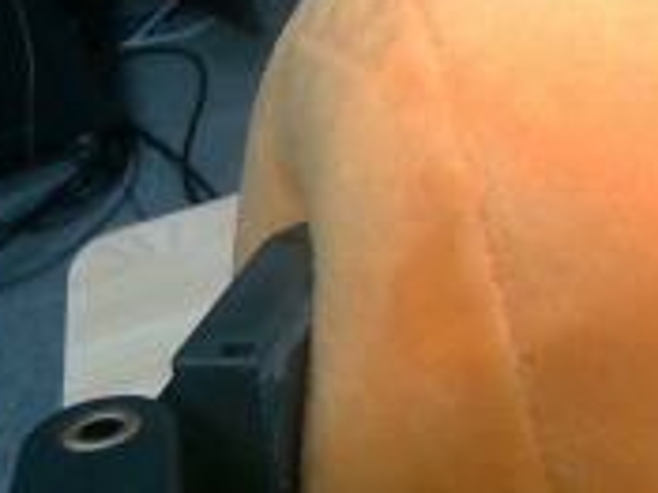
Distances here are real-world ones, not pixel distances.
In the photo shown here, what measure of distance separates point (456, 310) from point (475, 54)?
0.079 feet

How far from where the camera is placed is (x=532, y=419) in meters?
0.067

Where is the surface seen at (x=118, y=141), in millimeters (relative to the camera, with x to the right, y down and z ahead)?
(-384, -198, 1653)

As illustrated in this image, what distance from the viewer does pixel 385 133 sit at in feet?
0.258

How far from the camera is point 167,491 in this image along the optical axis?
6.6 cm

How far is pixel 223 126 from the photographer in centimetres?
163.5

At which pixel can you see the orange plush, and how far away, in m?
[588,310], 0.067 m

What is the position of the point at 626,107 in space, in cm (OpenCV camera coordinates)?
(2.6, -1.3, 7.0)

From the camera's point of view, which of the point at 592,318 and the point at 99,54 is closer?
the point at 592,318

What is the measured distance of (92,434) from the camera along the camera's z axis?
0.250 feet

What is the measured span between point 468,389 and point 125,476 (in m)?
0.028

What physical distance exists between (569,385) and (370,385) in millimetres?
18

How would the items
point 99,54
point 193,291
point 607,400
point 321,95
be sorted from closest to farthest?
1. point 607,400
2. point 321,95
3. point 193,291
4. point 99,54

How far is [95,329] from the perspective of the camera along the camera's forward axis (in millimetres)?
446

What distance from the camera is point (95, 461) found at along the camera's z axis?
0.234 feet

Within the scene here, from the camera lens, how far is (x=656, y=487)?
0.064 meters

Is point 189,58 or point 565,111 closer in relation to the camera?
point 565,111
